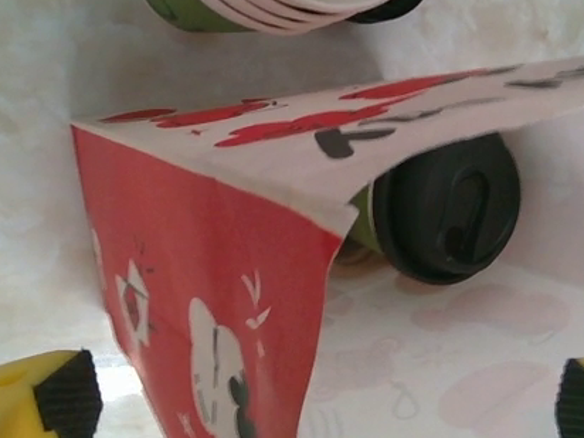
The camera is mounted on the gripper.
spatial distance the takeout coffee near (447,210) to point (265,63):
151 millimetres
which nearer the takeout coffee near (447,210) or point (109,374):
the takeout coffee near (447,210)
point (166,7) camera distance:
271 millimetres
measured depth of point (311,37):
353 millimetres
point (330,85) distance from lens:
364 millimetres
